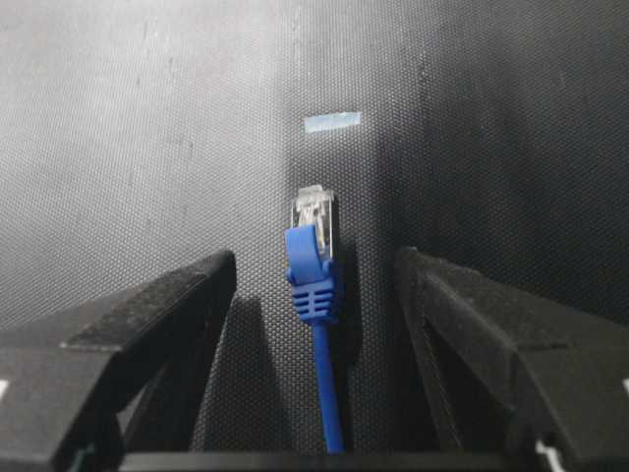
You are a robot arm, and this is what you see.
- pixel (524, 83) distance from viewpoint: 16.8 centimetres
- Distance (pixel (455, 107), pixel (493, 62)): 1.8 centimetres
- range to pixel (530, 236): 15.1 centimetres
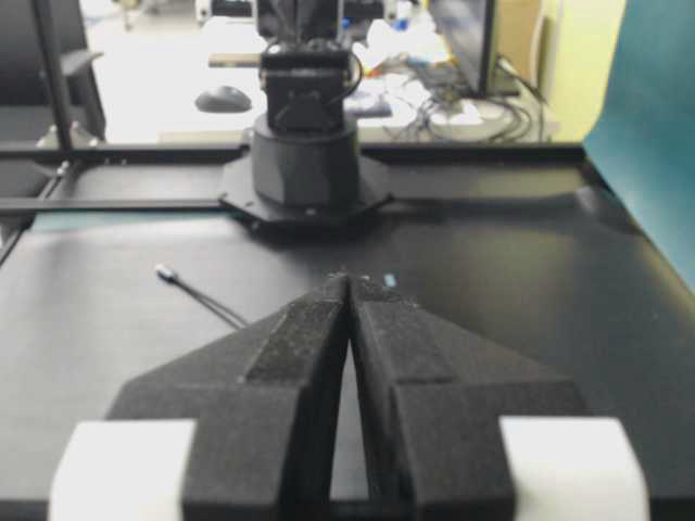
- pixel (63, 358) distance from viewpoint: 59.5 centimetres
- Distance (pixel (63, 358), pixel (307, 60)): 34.5 centimetres
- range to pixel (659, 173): 76.8 centimetres
